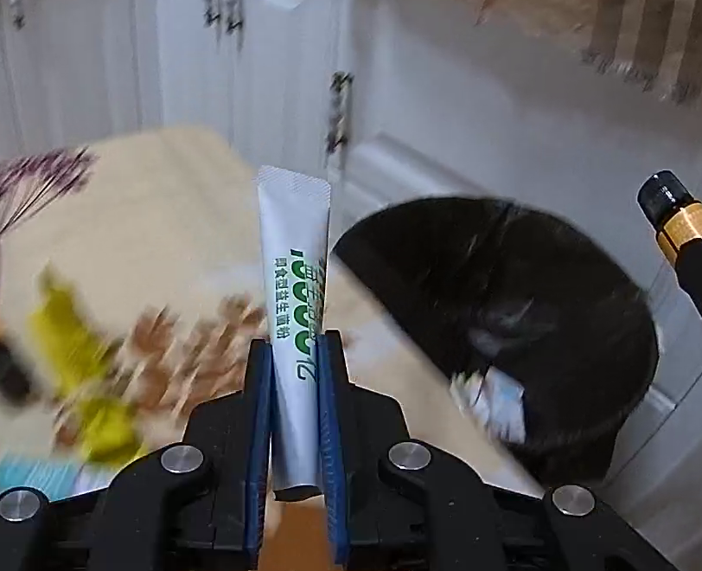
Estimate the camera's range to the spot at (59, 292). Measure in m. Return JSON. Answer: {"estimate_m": 0.194}
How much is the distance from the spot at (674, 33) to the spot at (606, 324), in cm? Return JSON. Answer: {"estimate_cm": 24.2}
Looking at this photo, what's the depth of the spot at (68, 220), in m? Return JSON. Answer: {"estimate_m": 0.283}
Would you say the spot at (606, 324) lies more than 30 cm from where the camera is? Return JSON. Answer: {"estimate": true}
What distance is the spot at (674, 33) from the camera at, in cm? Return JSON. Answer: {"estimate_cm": 31.5}
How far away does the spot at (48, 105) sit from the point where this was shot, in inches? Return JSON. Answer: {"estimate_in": 37.1}
